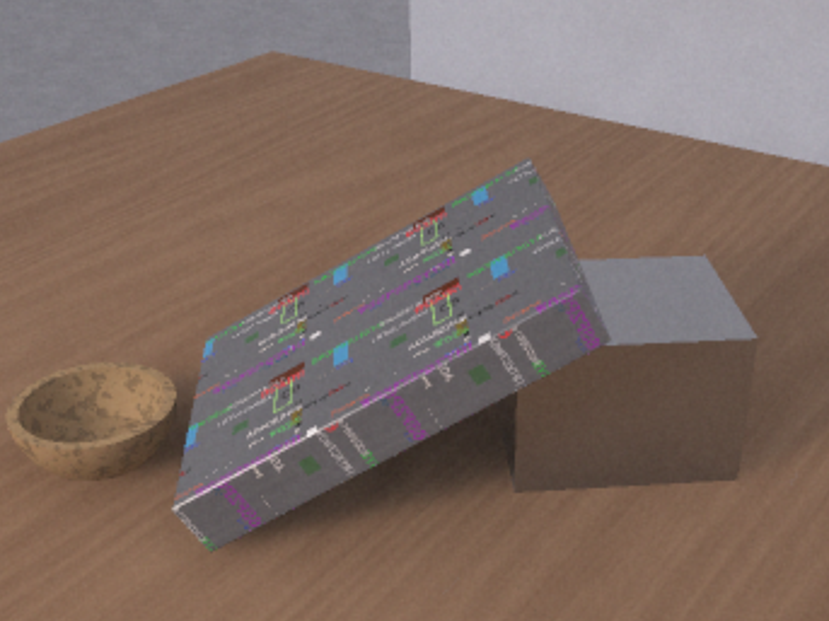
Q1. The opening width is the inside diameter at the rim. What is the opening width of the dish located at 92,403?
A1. about 5 cm

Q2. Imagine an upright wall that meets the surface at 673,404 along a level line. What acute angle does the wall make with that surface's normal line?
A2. about 90°

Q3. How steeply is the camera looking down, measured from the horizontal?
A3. about 28°

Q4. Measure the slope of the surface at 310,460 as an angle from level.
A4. about 90°

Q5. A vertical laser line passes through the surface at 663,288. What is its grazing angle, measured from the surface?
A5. about 90°

